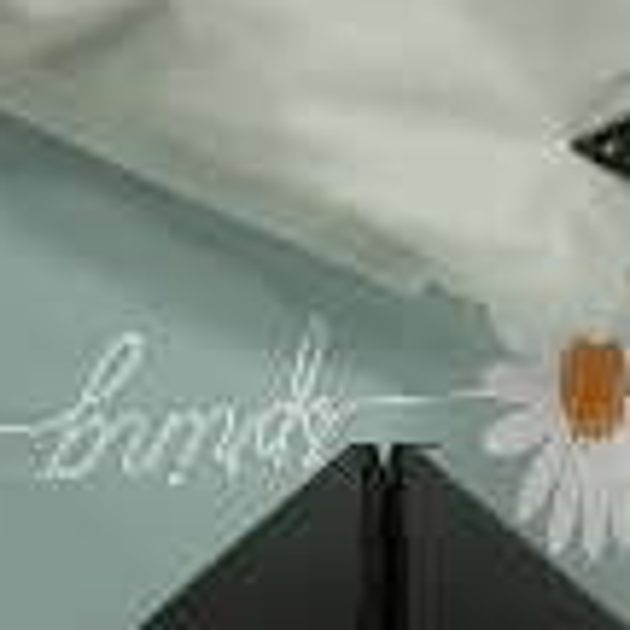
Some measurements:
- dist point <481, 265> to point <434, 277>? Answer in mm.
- 15 mm.
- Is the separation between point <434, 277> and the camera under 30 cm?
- No.
